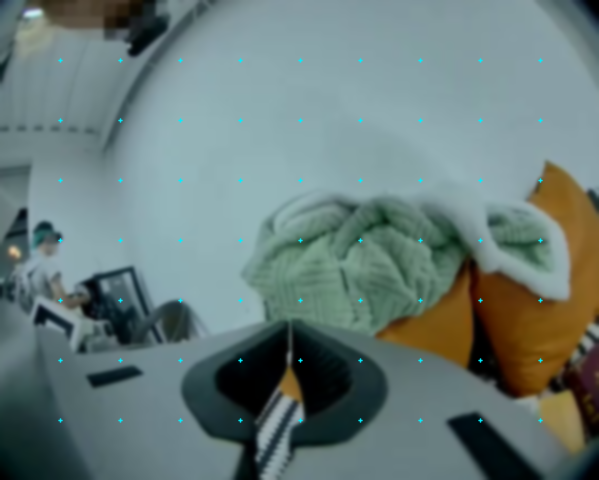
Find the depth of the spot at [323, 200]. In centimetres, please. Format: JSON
{"answer_cm": 35.3}
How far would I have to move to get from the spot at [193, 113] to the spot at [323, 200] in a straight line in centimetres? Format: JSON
{"answer_cm": 89.7}
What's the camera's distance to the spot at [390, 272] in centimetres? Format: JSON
{"answer_cm": 23.4}
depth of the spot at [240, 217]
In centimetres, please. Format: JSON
{"answer_cm": 65.0}
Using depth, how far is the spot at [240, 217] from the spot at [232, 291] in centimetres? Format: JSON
{"answer_cm": 35.3}
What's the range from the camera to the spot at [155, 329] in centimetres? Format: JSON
{"answer_cm": 115.5}
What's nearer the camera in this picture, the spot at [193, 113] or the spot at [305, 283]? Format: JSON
{"answer": "spot at [305, 283]"}
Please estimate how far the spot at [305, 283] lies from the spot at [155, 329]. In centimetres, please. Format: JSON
{"answer_cm": 177.5}
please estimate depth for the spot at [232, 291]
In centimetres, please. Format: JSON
{"answer_cm": 73.6}
